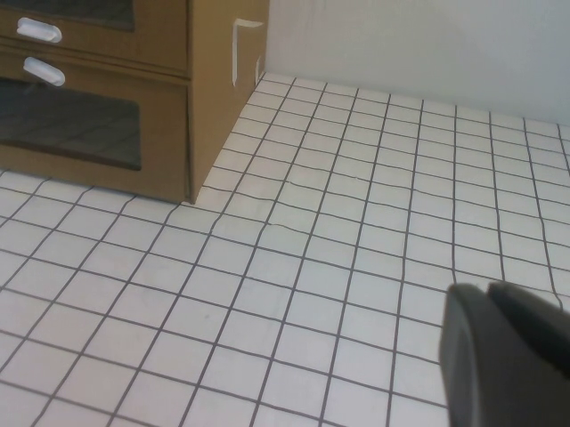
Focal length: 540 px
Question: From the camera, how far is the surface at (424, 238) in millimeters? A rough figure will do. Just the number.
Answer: 563

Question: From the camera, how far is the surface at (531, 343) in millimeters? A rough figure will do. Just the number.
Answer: 90

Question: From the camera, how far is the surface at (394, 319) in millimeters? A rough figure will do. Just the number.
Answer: 476

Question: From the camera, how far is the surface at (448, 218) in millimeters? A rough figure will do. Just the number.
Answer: 592

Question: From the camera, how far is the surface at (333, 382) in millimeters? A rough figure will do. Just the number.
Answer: 423

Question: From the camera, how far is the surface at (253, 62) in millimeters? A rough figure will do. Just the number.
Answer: 731

